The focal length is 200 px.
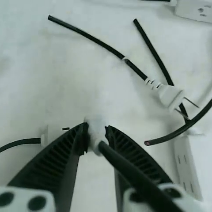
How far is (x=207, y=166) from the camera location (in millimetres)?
165

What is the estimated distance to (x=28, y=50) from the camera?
231 mm

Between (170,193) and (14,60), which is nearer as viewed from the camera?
(170,193)

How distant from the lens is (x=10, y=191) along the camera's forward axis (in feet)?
0.24

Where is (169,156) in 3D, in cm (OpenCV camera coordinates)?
(5.8, 4.7, 18.9)

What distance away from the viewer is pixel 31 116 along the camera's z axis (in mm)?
205

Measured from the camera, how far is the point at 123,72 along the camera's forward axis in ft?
0.71

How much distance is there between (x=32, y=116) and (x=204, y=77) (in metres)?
0.18

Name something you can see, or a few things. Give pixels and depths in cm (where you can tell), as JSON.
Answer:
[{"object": "white plug", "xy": [94, 128]}, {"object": "outlet socket", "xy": [187, 166], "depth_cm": 16.8}]

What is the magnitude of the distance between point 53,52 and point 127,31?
8.9 cm

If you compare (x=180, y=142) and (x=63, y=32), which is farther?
(x=63, y=32)

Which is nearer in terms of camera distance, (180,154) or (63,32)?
(180,154)

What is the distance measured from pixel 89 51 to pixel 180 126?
126 millimetres

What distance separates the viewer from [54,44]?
0.762ft

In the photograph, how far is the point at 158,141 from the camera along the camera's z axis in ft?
0.60

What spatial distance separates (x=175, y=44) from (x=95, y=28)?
9.2 cm

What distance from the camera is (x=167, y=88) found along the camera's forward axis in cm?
19.0

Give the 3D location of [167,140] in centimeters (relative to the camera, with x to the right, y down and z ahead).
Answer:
(5.4, 3.0, 18.1)
